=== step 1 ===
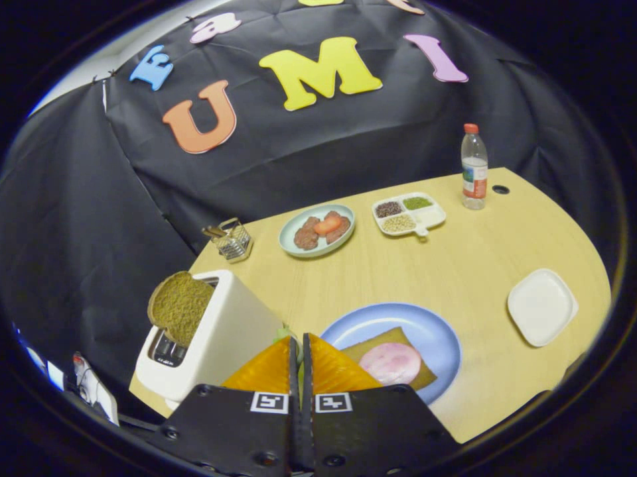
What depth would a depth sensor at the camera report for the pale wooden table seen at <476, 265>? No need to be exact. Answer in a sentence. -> The depth is 30 cm.
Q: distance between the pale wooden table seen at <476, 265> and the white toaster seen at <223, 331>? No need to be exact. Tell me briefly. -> About 39 cm, straight-line.
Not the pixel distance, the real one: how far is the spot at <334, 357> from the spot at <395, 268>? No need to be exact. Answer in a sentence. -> I'd say 30 cm.
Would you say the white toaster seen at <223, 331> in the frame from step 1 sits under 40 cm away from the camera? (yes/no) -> yes
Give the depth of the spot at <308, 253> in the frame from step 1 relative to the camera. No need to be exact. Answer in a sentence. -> I'd estimate 47 cm.
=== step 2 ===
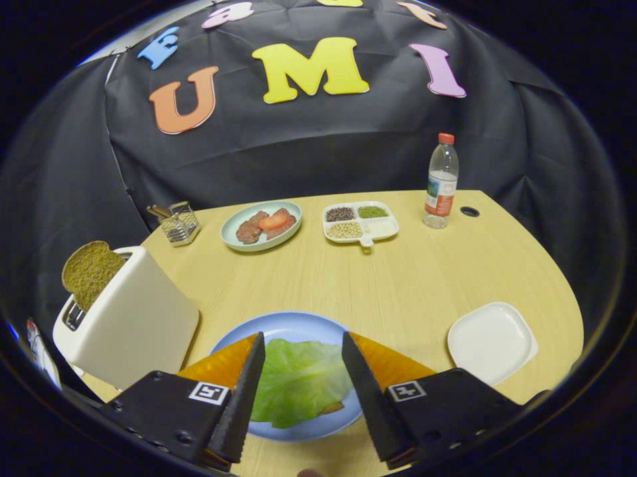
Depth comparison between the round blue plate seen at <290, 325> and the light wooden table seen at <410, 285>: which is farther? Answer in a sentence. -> The light wooden table lies farther out.
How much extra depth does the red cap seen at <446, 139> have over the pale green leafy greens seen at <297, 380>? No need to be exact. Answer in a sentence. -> My estimate is 13 cm.
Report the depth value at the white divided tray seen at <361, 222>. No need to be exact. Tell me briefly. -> Approximately 46 cm.
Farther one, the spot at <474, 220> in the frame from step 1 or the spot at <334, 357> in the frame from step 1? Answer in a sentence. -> That would be the spot at <474, 220> in the frame from step 1.
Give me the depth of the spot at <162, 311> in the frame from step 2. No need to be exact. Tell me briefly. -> 20 cm from the camera.
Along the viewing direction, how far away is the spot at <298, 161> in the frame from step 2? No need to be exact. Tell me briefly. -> Somewhere near 70 cm.
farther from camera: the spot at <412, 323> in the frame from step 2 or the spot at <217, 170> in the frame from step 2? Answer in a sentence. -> The spot at <217, 170> in the frame from step 2 is the more distant one.
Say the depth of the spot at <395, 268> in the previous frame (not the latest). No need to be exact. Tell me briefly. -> Depth: 37 cm.
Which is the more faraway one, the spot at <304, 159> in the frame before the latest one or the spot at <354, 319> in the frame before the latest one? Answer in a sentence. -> My answer is the spot at <304, 159> in the frame before the latest one.
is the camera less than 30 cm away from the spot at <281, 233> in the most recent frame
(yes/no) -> no
